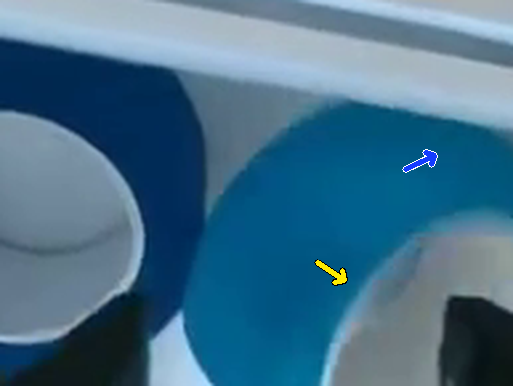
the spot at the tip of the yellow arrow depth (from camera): 115 mm
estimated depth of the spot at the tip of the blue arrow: 116 mm
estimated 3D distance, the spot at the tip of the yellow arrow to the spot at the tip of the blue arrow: 20 mm
